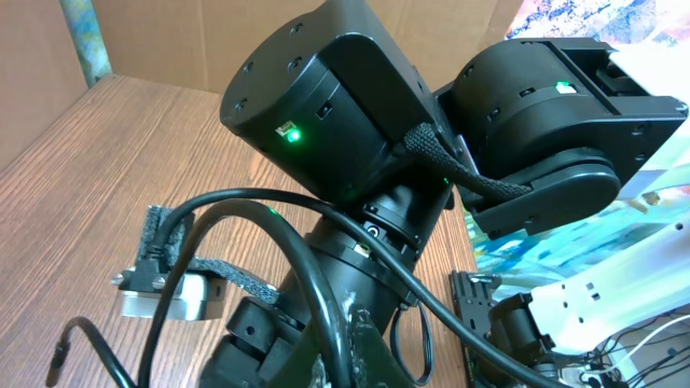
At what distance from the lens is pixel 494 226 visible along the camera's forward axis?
0.154 meters

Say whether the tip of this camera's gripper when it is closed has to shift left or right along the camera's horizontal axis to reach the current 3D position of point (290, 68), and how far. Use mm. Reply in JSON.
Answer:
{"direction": "left", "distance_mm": 19}

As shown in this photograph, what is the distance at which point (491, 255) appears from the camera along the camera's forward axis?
1271 millimetres

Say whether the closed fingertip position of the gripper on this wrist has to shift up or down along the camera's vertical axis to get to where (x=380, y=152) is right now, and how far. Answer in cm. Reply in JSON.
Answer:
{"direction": "up", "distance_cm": 5.1}

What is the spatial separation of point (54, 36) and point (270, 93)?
2.440 feet

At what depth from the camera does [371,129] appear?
0.463 feet

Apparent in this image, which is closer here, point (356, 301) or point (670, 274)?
point (356, 301)

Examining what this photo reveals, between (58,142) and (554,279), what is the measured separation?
62.39 inches

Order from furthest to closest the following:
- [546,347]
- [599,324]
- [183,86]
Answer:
[183,86] > [546,347] > [599,324]

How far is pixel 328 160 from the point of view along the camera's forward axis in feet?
0.456

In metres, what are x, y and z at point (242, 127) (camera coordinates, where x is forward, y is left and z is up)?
(0.127, 0.038, 0.024)

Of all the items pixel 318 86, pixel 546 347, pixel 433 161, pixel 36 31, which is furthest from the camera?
pixel 36 31

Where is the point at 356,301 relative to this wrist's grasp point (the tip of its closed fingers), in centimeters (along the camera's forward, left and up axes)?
(5.6, -0.5, -1.2)

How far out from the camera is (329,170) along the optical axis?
144 mm

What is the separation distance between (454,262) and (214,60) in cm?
64.2

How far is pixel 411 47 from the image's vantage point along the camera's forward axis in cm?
71.8

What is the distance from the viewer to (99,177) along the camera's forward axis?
58.7 centimetres

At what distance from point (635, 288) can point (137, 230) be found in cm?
62.0

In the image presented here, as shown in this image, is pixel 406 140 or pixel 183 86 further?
pixel 183 86

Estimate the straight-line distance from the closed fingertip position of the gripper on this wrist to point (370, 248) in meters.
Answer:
0.061

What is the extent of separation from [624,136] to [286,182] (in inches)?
22.71

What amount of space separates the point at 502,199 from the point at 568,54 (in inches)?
3.14

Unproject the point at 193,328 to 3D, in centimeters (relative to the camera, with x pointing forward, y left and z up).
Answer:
(45.6, 20.0, -17.5)

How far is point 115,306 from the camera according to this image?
45.5 cm

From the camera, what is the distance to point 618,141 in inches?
5.25

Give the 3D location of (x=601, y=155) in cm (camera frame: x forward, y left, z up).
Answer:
(13.2, -9.7, 1.5)

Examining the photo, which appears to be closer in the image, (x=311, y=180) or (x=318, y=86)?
(x=318, y=86)
